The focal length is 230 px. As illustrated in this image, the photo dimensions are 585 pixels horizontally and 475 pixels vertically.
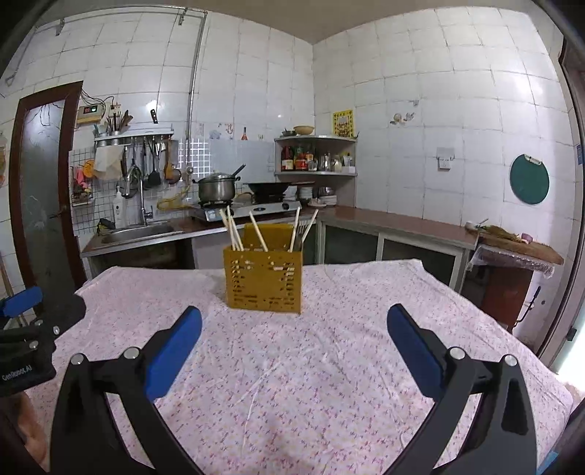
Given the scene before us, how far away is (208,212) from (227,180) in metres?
0.265

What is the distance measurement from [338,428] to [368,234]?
49.80 inches

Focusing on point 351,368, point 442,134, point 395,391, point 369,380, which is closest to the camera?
point 395,391

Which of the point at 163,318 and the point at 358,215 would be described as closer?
the point at 163,318

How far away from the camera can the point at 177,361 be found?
0.077 meters

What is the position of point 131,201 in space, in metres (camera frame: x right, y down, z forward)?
(-1.117, -0.269, 1.245)

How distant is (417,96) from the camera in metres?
1.323

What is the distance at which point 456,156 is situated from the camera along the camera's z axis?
1.232m

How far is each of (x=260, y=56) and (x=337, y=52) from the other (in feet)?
2.713

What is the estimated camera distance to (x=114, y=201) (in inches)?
44.62

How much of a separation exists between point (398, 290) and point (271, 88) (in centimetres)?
206.1

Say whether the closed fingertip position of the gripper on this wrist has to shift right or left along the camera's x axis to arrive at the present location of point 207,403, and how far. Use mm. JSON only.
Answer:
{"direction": "left", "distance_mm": 109}

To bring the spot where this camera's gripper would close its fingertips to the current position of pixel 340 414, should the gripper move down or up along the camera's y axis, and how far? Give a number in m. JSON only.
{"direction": "down", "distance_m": 0.173}

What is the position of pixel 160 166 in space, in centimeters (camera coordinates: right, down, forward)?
(-92.0, -50.8, 130.8)

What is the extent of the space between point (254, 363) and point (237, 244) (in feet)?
0.827

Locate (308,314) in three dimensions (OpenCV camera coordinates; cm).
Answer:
(3.0, 14.8, 43.1)

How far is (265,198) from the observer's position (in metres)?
1.588

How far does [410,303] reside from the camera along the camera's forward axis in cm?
44.2

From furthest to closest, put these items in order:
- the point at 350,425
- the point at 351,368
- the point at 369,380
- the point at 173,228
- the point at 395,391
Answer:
the point at 173,228, the point at 351,368, the point at 369,380, the point at 395,391, the point at 350,425

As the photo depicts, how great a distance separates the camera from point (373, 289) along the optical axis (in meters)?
0.511

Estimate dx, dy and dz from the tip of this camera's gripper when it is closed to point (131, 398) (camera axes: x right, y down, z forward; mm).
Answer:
(-49, 11, -88)

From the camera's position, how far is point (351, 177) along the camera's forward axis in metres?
1.995

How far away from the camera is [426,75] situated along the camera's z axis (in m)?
1.199

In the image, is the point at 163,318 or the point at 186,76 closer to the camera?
the point at 163,318

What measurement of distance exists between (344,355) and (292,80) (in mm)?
2421

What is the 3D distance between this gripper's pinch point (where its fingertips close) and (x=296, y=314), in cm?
32.3

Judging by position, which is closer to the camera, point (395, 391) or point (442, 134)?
point (395, 391)
